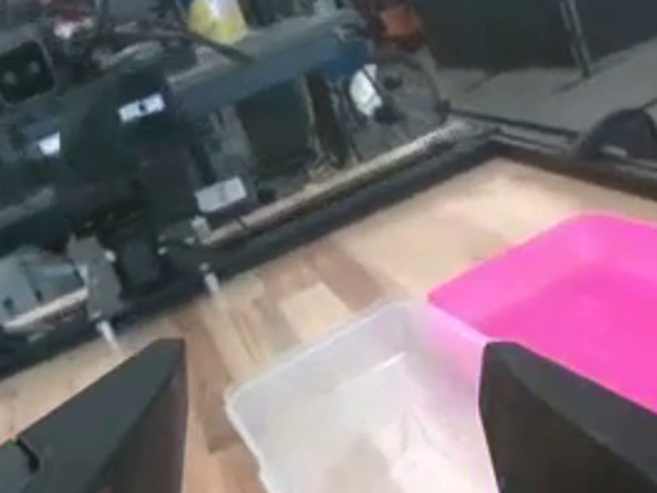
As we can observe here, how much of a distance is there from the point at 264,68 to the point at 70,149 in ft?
2.48

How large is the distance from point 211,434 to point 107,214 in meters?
0.30

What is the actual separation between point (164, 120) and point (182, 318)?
0.20 metres

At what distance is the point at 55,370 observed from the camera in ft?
2.31

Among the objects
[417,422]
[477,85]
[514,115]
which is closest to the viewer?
[417,422]

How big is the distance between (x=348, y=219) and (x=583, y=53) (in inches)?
151.34

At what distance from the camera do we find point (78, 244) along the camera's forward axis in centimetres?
74.6

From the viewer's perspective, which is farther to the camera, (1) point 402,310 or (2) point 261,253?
(2) point 261,253

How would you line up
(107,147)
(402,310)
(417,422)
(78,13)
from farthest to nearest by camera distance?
(78,13) → (107,147) → (402,310) → (417,422)

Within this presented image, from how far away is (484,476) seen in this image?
1.245ft

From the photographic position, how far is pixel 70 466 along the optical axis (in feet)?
0.22

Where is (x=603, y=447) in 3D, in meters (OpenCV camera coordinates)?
(0.025, 0.019, 0.077)

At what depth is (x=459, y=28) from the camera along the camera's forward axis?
485.4 cm

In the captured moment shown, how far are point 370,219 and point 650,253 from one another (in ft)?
1.07

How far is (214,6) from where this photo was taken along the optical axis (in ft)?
5.04

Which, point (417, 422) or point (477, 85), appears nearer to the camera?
point (417, 422)

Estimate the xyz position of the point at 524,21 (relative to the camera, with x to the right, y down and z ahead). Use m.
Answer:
(1.050, -1.225, 4.447)

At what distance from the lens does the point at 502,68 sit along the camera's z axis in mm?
4755

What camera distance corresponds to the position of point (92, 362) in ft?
2.25

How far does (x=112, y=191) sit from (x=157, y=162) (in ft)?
0.17

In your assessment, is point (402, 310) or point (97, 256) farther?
point (97, 256)

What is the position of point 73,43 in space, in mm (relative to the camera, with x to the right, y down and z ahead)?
(-193, -153, 589)

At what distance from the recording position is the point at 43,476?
0.07m
